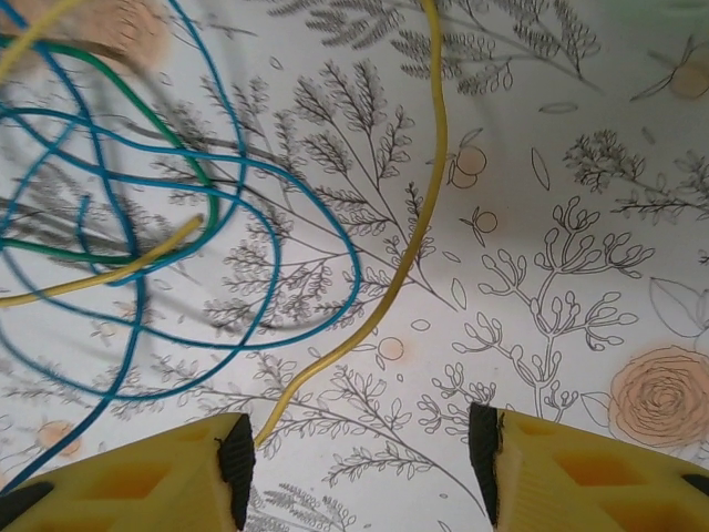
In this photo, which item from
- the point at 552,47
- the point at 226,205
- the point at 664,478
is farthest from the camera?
the point at 226,205

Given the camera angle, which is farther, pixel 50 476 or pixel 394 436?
pixel 394 436

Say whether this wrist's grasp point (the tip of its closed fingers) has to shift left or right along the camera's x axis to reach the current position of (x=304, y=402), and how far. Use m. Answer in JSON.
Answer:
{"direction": "left", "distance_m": 0.021}

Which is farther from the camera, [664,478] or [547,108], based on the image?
[547,108]

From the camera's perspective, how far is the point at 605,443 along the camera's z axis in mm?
72

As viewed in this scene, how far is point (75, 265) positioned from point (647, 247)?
0.20 meters

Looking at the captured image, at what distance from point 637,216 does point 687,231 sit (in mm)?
16

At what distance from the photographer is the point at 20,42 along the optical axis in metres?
0.14

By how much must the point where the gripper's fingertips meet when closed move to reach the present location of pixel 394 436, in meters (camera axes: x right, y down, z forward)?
(0.013, 0.029, 0.070)

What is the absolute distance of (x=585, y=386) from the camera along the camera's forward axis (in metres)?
0.15

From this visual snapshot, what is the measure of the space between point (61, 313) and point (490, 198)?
6.44 inches

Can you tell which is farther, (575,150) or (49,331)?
(49,331)

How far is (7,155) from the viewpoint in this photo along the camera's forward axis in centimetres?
15.2

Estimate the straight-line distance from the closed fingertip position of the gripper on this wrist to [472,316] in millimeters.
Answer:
70

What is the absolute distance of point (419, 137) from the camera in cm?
13.7

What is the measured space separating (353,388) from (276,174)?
0.267ft

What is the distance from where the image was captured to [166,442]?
0.247 feet

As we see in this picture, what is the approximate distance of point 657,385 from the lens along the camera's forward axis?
5.83 inches

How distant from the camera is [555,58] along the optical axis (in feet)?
0.42

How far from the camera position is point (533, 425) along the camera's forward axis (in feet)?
0.26

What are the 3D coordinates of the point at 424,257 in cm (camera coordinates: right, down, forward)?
(2.2, -0.3, 14.6)

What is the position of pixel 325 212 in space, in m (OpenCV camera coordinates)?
(-0.011, -0.018, 0.145)

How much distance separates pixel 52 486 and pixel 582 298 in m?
0.15

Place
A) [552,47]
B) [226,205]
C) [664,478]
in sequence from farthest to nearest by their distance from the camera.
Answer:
[226,205] → [552,47] → [664,478]

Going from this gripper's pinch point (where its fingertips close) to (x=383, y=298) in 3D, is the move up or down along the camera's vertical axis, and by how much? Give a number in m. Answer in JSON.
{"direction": "up", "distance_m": 0.024}

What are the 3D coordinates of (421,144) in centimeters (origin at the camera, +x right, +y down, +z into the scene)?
(2.0, -3.8, 13.7)

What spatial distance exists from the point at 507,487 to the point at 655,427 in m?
0.11
